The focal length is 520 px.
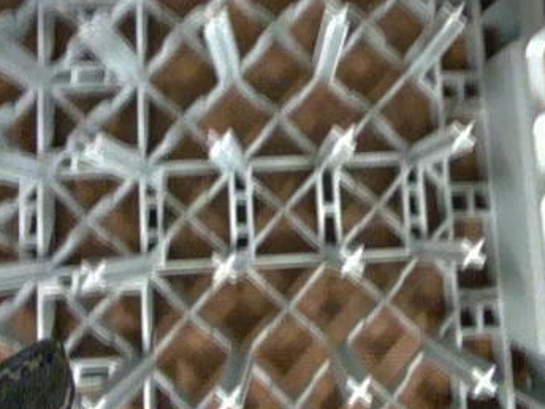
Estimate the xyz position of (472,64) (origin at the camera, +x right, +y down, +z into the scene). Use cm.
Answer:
(12.2, -8.5, 29.9)

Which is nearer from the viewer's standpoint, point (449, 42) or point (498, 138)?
point (449, 42)

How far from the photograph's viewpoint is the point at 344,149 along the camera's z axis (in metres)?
0.228

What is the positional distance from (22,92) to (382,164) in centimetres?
21.3

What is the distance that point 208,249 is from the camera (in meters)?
0.303

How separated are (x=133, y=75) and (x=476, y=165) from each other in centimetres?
20.6

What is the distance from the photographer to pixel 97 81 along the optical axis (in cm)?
30.5

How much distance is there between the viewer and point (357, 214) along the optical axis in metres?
0.300

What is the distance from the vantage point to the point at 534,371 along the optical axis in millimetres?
289

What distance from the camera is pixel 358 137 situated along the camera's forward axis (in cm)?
30.3

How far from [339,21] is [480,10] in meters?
0.140

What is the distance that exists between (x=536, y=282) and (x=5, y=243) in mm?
285

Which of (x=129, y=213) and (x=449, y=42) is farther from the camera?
(x=129, y=213)

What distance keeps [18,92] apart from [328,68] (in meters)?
0.180

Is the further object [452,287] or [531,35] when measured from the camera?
[452,287]

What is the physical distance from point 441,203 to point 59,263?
22.0 centimetres

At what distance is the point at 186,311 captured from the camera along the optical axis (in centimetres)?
28.7

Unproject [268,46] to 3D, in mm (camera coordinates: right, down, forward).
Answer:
(-2, -95, 309)

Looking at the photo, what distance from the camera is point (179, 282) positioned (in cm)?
30.1

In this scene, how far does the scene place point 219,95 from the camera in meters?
0.306

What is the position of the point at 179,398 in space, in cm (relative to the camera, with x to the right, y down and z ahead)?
(-4.9, 10.4, 28.6)
